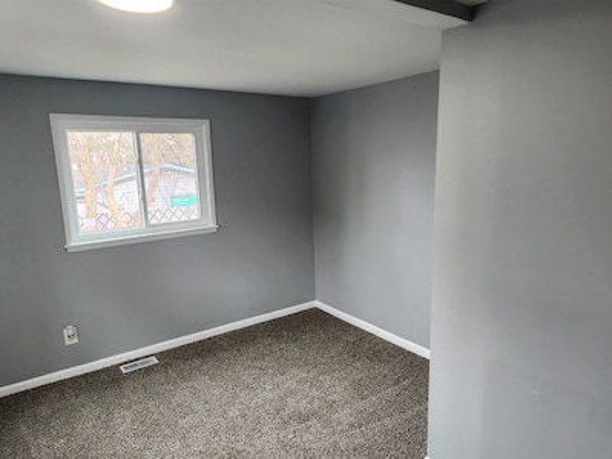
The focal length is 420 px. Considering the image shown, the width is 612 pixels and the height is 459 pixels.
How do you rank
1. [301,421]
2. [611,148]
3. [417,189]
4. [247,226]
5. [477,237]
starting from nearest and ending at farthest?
[611,148] → [477,237] → [301,421] → [417,189] → [247,226]

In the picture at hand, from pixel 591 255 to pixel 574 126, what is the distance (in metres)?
0.41

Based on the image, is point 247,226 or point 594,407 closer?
point 594,407

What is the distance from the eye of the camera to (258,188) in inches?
152

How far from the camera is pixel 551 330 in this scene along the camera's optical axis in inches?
58.2

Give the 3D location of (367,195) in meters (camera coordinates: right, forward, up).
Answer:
(0.53, 3.61, 0.29)

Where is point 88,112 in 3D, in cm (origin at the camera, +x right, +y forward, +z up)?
(-155, 295, 83)

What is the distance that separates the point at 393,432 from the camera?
243 centimetres

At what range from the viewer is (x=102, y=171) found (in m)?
3.14

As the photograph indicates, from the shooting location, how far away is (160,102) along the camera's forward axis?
10.6ft

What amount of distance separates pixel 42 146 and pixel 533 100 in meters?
2.92

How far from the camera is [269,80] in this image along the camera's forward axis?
10.1ft

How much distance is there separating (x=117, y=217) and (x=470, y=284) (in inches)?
105

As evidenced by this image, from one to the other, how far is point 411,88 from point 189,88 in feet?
5.69

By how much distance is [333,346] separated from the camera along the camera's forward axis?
11.7ft

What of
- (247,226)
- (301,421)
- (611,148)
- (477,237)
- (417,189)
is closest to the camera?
(611,148)

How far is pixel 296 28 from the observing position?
186 cm

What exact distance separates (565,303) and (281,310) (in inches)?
120

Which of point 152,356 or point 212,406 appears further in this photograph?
point 152,356

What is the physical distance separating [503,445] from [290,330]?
237cm

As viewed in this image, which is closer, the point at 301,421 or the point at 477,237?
the point at 477,237

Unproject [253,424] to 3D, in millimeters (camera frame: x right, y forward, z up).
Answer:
(-319, 2533, -1186)

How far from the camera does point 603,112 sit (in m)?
1.26
